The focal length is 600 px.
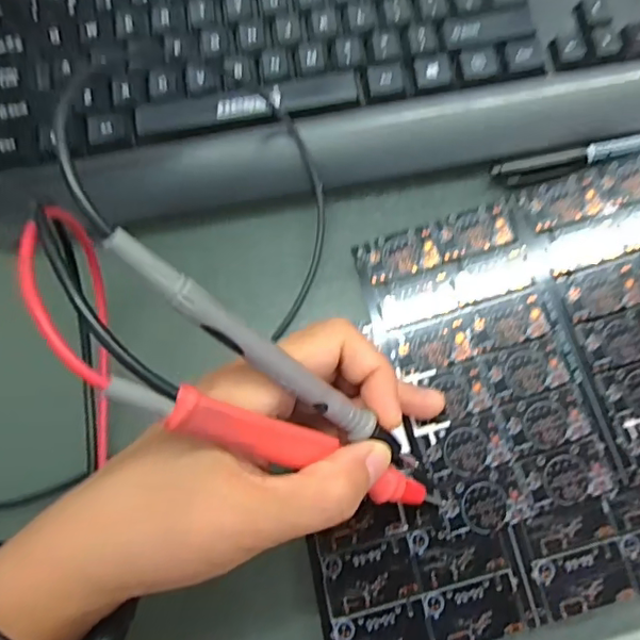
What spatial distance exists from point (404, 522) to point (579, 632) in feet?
0.279

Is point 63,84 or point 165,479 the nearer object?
point 165,479

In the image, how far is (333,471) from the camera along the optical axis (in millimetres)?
214

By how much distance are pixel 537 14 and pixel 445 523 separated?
0.846 ft

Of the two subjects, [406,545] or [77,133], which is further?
[77,133]

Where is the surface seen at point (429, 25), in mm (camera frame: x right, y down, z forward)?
(58, -154, 298)

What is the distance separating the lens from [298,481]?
0.700ft

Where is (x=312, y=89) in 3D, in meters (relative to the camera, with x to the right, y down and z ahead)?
(-0.002, -0.118, 0.303)

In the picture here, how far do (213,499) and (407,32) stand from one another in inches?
9.46

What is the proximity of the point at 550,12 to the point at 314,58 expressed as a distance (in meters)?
0.127

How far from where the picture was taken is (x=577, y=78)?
0.940 ft

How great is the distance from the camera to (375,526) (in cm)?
26.2

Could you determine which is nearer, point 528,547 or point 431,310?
point 528,547

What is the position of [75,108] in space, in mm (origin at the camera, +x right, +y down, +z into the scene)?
(-120, -109, 321)

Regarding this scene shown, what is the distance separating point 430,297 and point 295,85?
129mm

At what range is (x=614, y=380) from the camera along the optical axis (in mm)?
255

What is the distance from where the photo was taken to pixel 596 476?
248 millimetres

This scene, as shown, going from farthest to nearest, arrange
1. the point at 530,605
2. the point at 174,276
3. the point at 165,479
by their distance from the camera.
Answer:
the point at 530,605 → the point at 165,479 → the point at 174,276

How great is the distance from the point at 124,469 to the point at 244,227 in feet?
0.462

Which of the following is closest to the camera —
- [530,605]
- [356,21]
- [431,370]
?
[530,605]

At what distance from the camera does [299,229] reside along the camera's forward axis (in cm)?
31.1

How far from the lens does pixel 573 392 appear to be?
258mm

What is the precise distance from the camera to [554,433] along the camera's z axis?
0.842 feet
